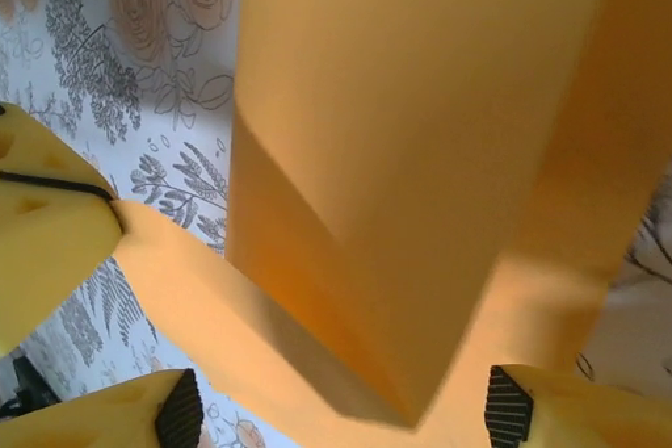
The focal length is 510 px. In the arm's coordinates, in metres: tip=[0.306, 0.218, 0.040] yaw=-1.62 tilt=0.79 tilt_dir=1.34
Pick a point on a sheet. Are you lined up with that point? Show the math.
Sheet: pixel (414, 117)
Going straight down, the gripper lands at: (435, 327)
Gap right in the picture ≈ -0.007 m
Gap up in the picture ≈ 0.046 m
Picture right, in the arm's axes = (cos(yaw), sin(yaw)) = (cos(-1.62), sin(-1.62)) = (-0.049, -0.999)
Picture up, in the arm's axes = (-sin(yaw), cos(yaw)) = (0.999, -0.049)
Move = gap right × picture right + gap up × picture up = -0.007 × (-0.049, -0.999) + 0.046 × (0.999, -0.049) = (0.046, 0.005) m
Target = tip + move = (0.306, 0.218) + (0.046, 0.005) = (0.352, 0.223) m
Distance to move = √(0.046² + 0.005²) = 0.046 m
Lined up (within 0.02 m)? 0.046 ≥ 0.02, so no
